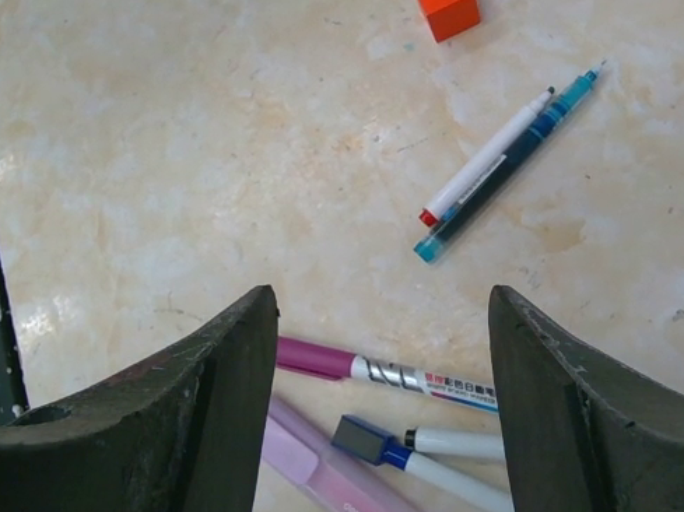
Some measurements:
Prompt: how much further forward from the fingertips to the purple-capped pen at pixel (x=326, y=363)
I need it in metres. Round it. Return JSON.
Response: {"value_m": 0.04}

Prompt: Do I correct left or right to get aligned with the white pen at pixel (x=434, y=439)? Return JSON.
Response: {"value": "right"}

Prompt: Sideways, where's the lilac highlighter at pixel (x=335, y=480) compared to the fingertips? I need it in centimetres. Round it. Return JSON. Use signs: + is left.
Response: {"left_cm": 2}

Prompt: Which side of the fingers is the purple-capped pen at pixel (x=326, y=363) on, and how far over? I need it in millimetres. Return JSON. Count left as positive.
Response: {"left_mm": 28}

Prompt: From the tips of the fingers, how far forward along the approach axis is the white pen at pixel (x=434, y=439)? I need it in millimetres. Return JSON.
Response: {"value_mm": 10}

